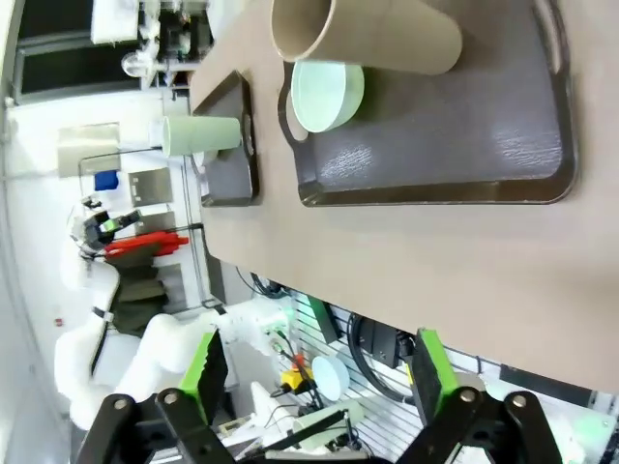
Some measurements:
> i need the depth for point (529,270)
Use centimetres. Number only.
26.8
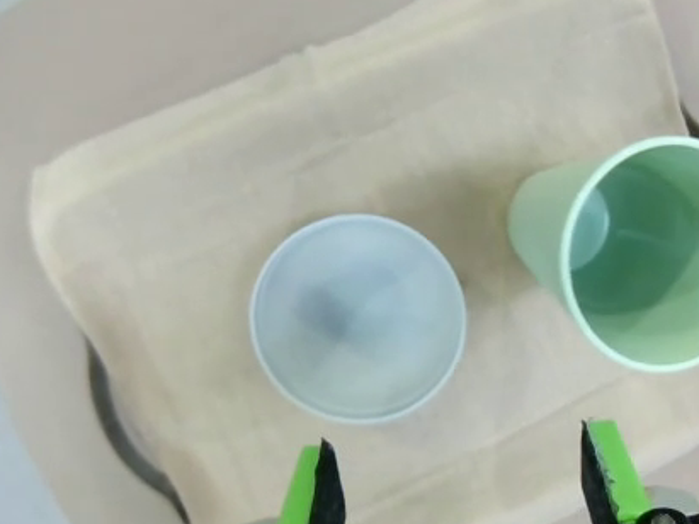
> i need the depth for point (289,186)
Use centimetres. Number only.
35.8
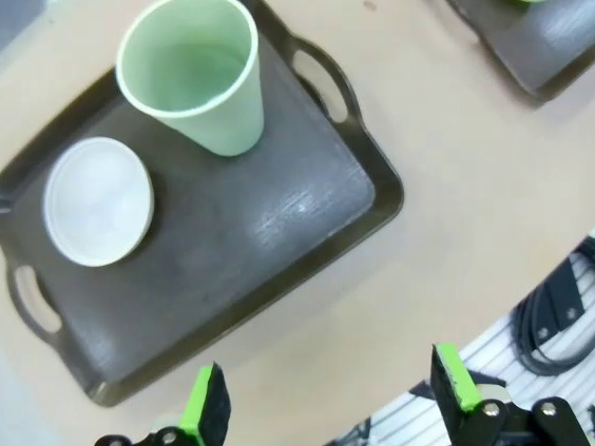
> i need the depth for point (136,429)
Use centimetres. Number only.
33.8
